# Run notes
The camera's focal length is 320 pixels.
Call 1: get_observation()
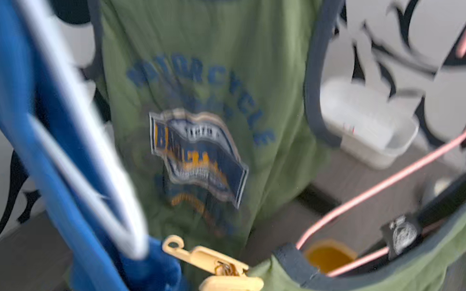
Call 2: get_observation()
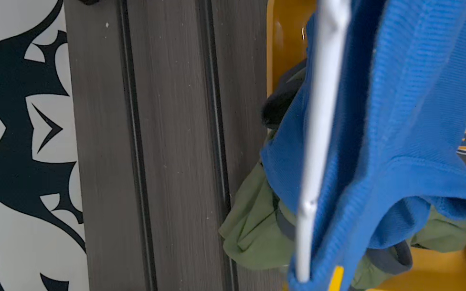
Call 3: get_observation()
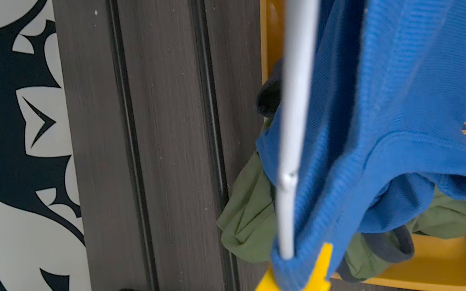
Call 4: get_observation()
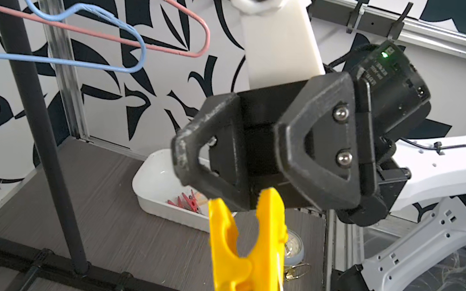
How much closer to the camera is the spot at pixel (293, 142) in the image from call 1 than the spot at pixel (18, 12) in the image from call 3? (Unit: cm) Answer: 20.8
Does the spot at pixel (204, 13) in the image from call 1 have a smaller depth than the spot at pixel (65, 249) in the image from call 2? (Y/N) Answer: Y
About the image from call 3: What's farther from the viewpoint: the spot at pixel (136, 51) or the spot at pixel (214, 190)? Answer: spot at pixel (136, 51)
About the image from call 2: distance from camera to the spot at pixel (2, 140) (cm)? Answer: 55.5
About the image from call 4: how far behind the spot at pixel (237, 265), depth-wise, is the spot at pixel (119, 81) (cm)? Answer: 73.2
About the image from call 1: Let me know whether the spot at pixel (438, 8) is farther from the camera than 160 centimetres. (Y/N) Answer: N
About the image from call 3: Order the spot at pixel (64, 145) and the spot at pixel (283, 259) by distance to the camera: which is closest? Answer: spot at pixel (283, 259)
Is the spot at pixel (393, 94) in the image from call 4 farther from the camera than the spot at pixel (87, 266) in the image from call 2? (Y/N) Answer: N
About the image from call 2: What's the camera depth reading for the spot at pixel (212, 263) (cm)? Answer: 51.0
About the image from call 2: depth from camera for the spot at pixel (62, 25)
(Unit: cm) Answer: 66.6
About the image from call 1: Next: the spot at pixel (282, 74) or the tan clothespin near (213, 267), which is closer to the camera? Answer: tan clothespin near (213, 267)
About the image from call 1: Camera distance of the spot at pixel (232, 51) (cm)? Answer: 33.7
